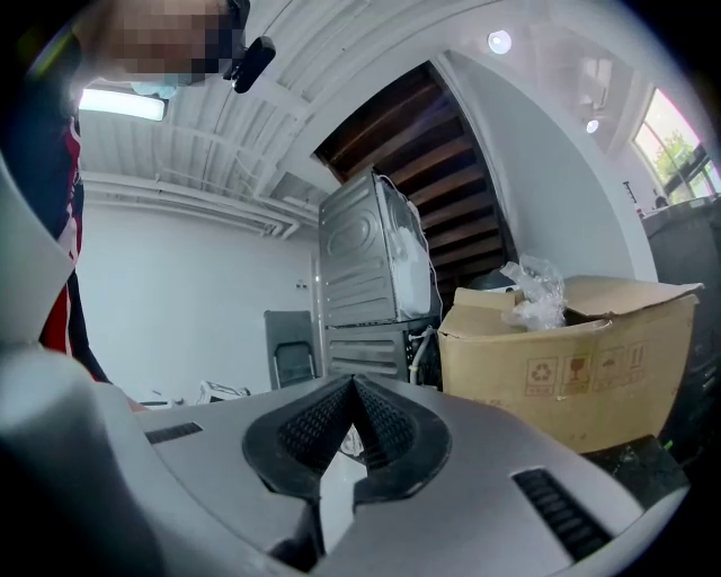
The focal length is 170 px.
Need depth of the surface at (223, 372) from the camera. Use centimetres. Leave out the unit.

150.2

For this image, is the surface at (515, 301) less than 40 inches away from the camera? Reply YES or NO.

YES

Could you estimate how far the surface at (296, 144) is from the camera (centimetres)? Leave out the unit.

115.4

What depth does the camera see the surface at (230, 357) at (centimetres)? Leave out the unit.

160.3

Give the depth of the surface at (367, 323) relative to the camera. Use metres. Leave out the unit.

0.764

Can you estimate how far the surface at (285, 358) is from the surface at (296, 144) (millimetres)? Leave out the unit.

2213

